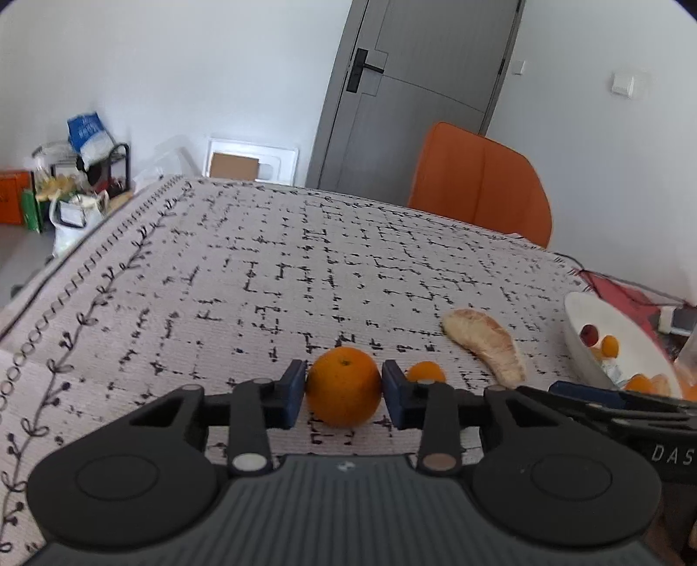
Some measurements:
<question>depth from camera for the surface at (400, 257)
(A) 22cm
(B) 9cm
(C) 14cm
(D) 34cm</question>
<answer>(D) 34cm</answer>
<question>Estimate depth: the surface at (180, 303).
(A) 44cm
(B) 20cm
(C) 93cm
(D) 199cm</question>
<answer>(B) 20cm</answer>
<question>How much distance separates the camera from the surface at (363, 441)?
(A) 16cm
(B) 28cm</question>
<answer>(A) 16cm</answer>
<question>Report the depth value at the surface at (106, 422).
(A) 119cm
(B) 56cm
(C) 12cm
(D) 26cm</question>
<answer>(C) 12cm</answer>
